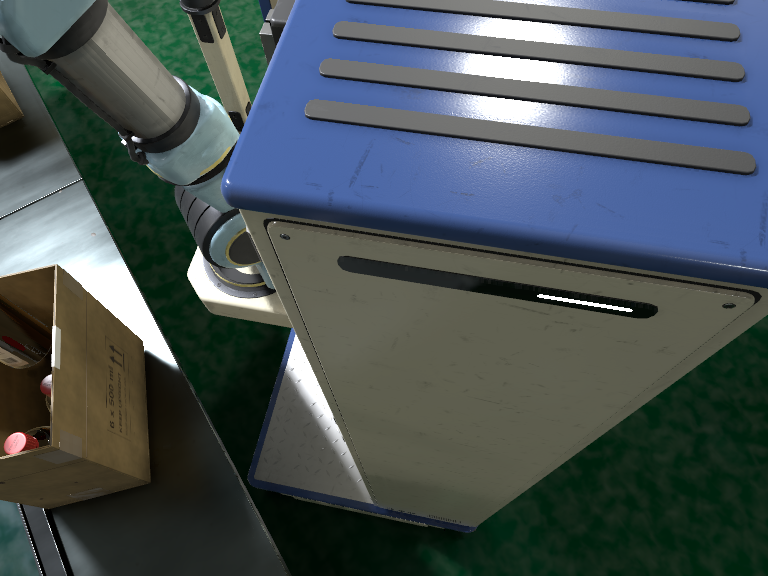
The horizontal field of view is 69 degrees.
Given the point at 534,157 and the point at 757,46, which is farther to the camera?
the point at 757,46

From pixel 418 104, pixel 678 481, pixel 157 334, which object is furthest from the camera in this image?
pixel 678 481

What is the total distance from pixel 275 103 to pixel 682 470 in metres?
1.681

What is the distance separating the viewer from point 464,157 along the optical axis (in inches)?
9.92

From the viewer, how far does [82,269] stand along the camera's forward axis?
1.063 m

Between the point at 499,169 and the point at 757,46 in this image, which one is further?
the point at 757,46

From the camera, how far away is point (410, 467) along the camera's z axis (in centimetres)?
78.1

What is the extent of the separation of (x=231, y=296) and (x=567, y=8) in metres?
0.566

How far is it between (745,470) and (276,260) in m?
1.727

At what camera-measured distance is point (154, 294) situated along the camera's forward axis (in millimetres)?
1885

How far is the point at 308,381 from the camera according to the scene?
5.119 feet

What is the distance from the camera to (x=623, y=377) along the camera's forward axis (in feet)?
1.137

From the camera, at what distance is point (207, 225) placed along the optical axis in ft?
2.049

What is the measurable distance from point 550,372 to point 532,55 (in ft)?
0.633

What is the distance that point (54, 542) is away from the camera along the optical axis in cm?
83.5

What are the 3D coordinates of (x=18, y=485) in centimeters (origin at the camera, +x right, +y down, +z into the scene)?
(-47.2, 25.5, 72.8)

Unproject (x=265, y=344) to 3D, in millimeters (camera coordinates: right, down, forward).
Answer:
(-376, 179, 1788)

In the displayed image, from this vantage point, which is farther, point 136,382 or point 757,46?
point 136,382

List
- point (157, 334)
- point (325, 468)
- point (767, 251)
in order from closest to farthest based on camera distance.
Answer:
point (767, 251), point (157, 334), point (325, 468)

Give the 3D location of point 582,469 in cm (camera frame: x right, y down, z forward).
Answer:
(55.7, 51.0, 158.1)

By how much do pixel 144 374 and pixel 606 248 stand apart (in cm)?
89.6

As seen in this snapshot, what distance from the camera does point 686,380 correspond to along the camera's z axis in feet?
5.532

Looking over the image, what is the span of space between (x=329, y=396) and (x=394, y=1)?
35.7 cm
